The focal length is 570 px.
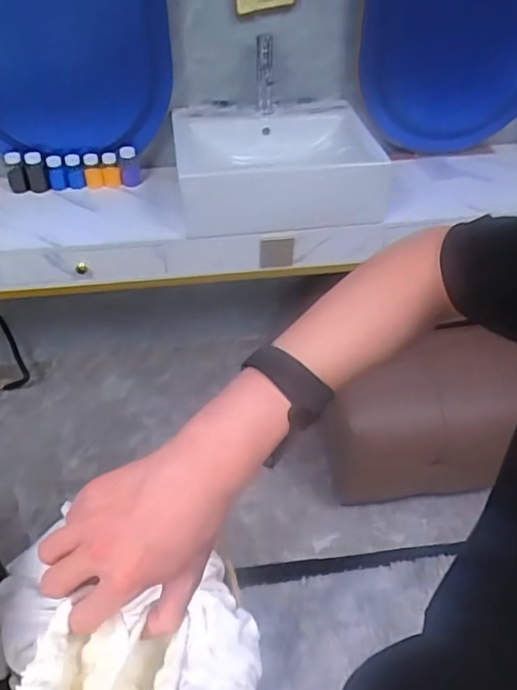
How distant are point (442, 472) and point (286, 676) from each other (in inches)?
28.20

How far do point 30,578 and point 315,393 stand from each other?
957 millimetres

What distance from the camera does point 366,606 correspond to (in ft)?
5.00

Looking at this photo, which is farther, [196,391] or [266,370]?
[196,391]

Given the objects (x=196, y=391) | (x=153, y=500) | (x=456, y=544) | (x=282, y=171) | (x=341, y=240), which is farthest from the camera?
(x=196, y=391)

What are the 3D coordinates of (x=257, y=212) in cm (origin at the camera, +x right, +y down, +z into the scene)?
(-0.3, -32.7, 140.1)

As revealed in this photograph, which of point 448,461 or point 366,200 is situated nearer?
point 366,200

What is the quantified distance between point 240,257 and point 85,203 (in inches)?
18.72

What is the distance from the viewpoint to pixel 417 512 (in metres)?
1.73

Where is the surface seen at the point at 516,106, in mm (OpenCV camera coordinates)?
(786, -727, 1727)

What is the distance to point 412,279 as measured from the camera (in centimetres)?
41.0

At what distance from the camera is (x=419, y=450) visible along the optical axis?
1639 millimetres

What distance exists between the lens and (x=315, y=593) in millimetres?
1530

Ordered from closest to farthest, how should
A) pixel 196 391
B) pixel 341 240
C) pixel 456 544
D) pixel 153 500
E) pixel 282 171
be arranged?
pixel 153 500
pixel 282 171
pixel 341 240
pixel 456 544
pixel 196 391

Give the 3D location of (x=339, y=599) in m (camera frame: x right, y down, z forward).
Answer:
(0.220, 0.688, 1.530)

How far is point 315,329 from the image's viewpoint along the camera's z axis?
1.344 ft

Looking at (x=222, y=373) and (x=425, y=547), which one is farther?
(x=222, y=373)

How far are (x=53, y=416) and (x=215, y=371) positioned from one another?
625 mm

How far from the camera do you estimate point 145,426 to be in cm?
210.9

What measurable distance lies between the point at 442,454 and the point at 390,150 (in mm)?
936

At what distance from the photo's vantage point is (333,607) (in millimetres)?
1513

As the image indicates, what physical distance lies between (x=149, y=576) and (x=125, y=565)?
17 mm

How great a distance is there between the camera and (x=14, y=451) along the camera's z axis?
77.81 inches
